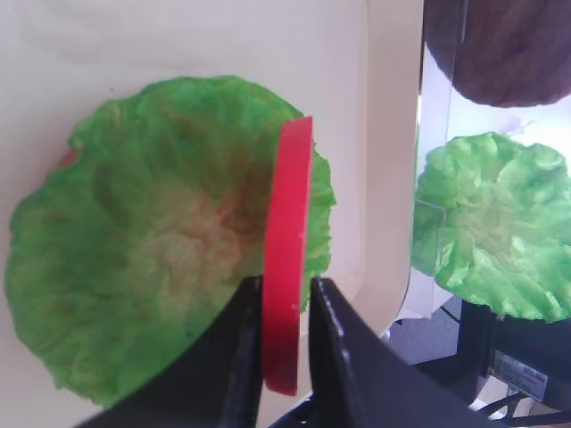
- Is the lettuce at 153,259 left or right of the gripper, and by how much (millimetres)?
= 44 to the left
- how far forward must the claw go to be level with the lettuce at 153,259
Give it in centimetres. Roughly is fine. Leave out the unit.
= 2
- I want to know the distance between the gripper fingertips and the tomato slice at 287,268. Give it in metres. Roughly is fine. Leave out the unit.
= 0.03
